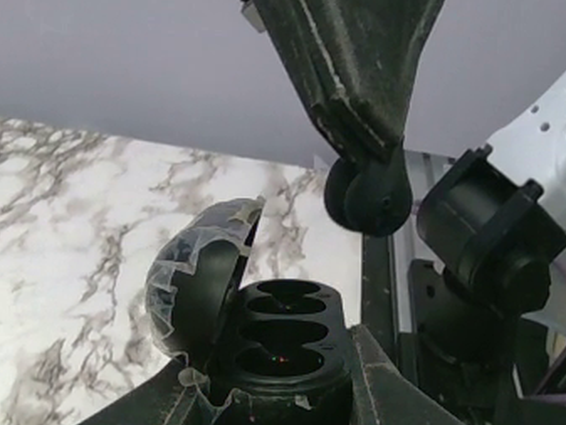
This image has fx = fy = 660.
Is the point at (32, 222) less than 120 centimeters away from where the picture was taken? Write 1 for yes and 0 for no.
1
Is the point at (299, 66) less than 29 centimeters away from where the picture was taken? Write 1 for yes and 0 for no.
1
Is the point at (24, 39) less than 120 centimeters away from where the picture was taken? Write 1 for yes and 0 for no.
1
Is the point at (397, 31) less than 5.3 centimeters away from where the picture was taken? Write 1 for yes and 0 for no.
0
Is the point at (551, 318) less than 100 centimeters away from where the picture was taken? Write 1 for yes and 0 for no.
1
